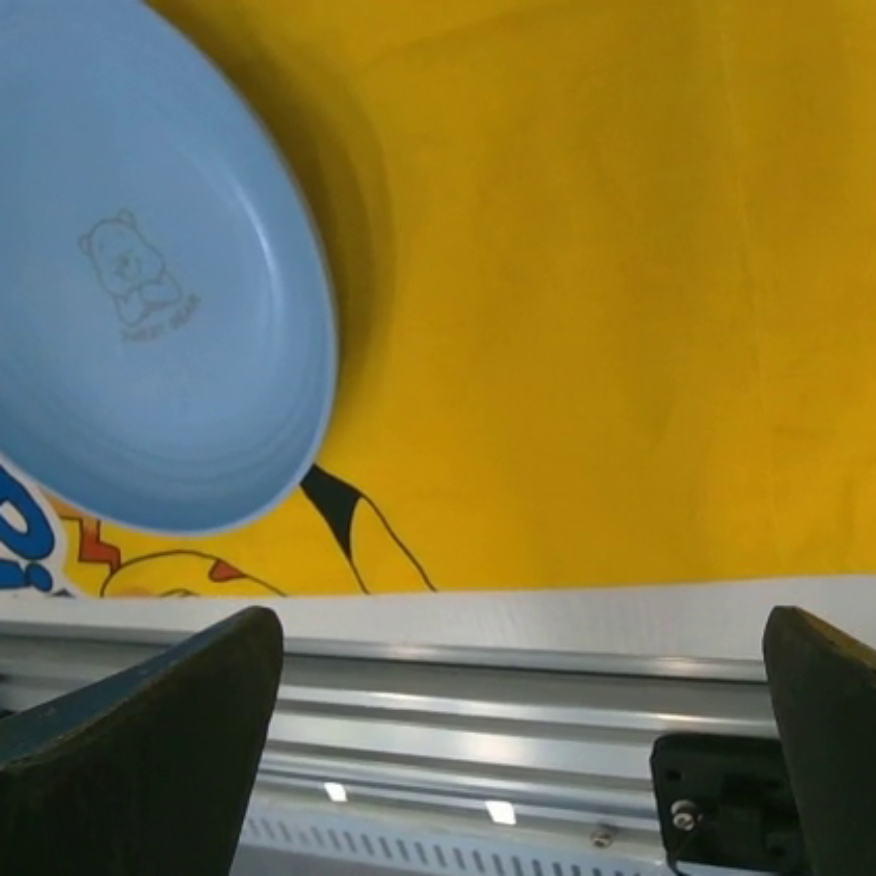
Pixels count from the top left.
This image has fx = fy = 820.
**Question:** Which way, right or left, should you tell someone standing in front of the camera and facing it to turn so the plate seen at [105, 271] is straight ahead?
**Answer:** right

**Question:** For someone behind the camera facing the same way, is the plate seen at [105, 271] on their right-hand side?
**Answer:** no

